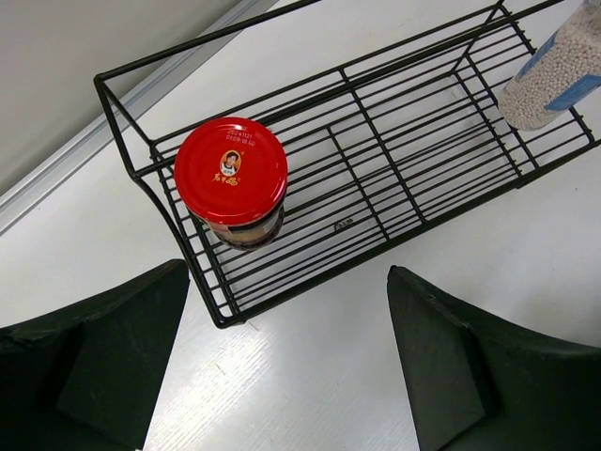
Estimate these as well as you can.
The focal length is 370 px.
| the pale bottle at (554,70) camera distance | 30.7 cm |
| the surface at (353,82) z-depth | 26.7 cm |
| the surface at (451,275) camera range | 48.6 cm |
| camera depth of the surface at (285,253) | 48.2 cm |
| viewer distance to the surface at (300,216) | 49.2 cm |
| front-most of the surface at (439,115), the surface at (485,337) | The surface at (485,337) |
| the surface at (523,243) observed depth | 50.0 cm |
